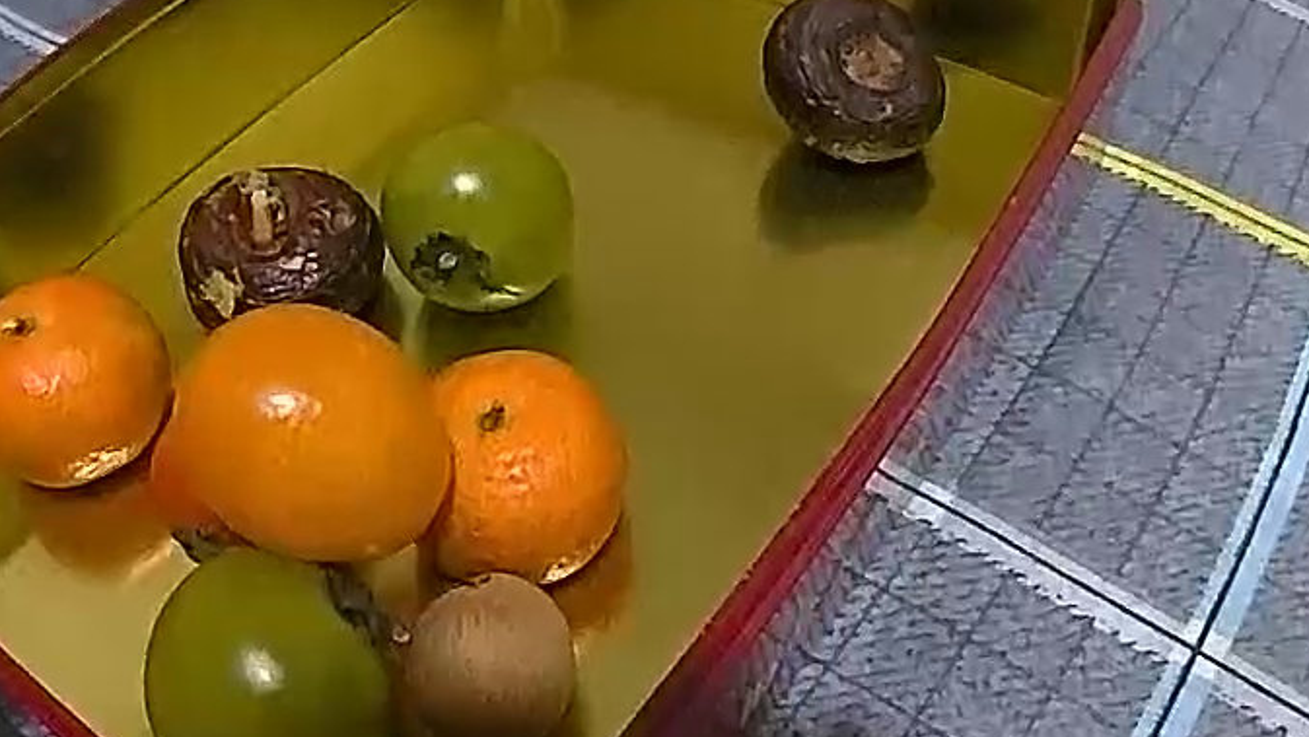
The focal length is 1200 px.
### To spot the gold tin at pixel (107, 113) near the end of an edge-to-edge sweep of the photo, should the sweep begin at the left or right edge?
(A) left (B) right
(B)

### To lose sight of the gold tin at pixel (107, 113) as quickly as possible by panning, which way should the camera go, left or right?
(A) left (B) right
(B)

